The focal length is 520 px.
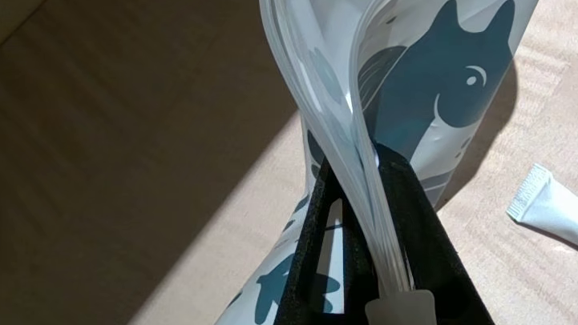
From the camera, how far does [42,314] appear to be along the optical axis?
0.199 metres

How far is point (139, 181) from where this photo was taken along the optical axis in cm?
21.3

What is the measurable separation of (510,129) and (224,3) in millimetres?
136

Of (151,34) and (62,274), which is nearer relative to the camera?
(62,274)

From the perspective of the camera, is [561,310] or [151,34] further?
[151,34]

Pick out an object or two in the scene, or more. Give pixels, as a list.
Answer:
- bag (440, 86)

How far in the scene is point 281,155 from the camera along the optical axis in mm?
204

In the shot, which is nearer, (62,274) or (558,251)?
(558,251)

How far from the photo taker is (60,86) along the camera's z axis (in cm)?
24.1

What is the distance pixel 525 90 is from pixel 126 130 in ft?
0.528

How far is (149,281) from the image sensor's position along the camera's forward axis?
19.5cm

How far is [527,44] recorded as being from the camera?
198 mm

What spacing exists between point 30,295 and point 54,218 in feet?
0.101

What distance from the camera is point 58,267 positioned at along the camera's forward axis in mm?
205

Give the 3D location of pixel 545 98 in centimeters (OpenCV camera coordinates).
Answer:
(9.5, -2.4, 18.7)

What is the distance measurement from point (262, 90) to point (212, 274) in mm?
77

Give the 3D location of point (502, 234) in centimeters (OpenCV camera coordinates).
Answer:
(7.3, 2.4, 17.2)

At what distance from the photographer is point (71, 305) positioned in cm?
19.8
